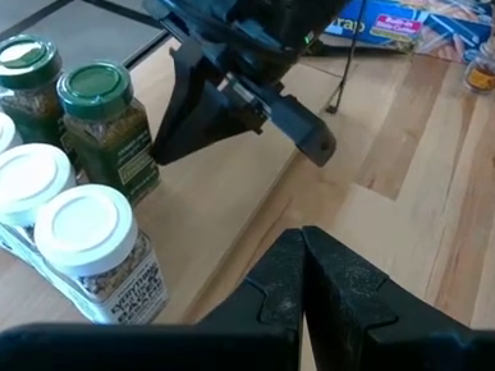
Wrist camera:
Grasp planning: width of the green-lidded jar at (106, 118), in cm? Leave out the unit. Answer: 5
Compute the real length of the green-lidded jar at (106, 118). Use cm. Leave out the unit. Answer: 11
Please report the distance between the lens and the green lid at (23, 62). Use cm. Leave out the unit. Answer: 27
